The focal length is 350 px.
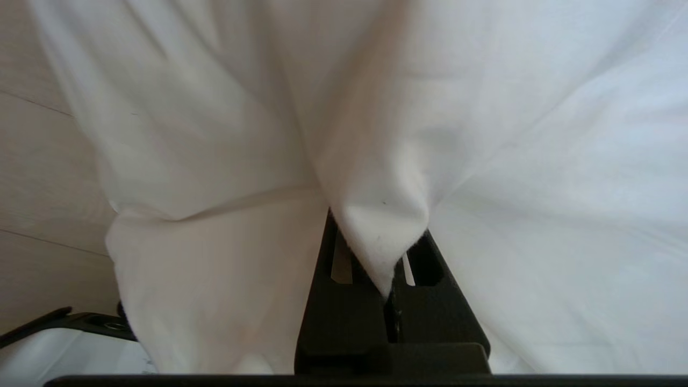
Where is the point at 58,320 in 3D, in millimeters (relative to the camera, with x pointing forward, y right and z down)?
(348, -288, 126)

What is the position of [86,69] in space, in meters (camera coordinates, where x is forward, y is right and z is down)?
(0.156, -0.117, -0.057)

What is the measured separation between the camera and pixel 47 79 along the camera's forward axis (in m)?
0.56

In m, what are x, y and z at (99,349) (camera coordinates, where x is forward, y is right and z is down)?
(0.344, -0.244, 0.153)

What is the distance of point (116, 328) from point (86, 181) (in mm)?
316

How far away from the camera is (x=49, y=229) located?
0.54 m

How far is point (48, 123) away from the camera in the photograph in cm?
55.5

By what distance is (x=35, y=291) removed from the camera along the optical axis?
1.744 ft

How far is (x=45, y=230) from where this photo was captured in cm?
54.1

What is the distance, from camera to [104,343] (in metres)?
0.35

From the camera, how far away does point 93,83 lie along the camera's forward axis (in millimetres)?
158

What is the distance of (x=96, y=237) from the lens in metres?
0.56

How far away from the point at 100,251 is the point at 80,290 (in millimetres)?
65

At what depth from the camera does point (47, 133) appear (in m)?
0.55
